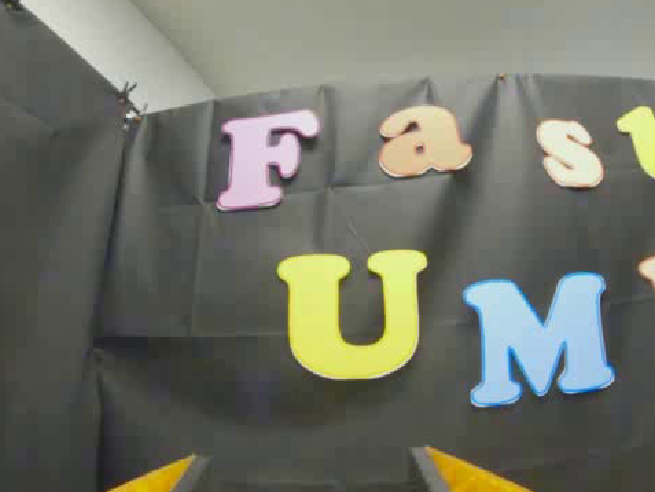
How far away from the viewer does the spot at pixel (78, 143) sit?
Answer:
About 115.5 cm.
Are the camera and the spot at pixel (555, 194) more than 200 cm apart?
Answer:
No.
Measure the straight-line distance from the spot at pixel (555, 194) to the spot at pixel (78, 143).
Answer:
About 138.0 cm.
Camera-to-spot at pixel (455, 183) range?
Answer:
About 110.6 cm.
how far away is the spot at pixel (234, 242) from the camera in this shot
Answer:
About 114.7 cm.
